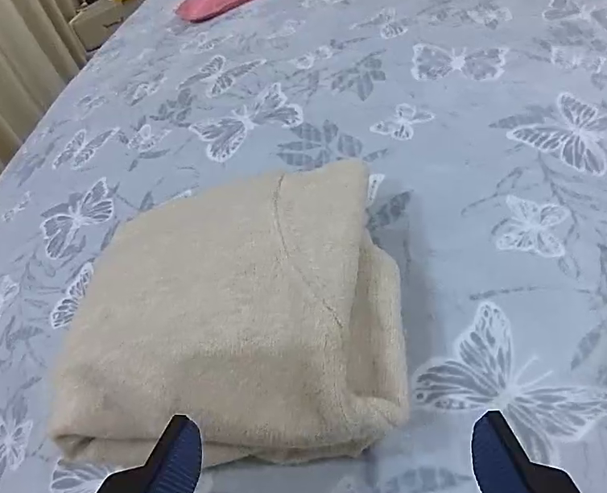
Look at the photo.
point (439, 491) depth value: 27 cm.
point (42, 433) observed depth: 39 cm.
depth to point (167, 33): 106 cm.
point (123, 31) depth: 124 cm.
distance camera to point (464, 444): 28 cm.
